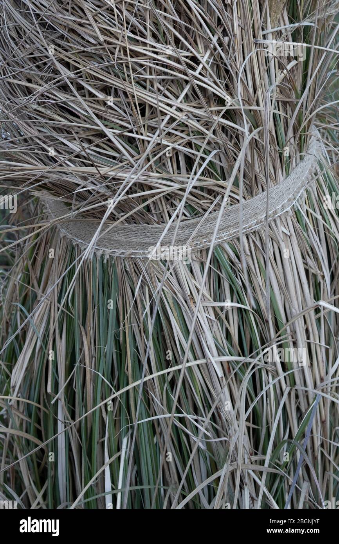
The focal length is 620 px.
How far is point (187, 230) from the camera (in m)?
1.045
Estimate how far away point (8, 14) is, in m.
1.044
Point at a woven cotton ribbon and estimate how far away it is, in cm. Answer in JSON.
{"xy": [192, 227], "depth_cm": 104.4}
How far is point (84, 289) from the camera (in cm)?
112.5
